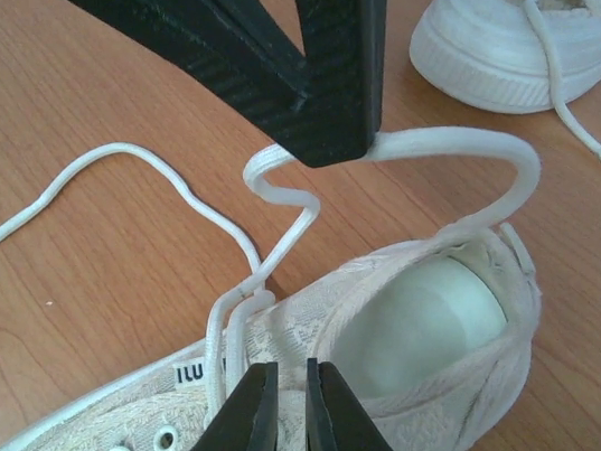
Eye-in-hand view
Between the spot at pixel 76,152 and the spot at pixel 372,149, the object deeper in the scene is the spot at pixel 76,152.
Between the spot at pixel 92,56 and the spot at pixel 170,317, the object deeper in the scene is the spot at pixel 92,56.
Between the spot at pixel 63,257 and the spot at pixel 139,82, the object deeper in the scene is the spot at pixel 139,82.
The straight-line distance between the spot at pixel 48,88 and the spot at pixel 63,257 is 117mm.
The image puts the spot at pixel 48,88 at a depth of 262mm.
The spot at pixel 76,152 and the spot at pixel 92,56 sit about 75mm from each other.
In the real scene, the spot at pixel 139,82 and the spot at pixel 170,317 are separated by 151mm, point to point.
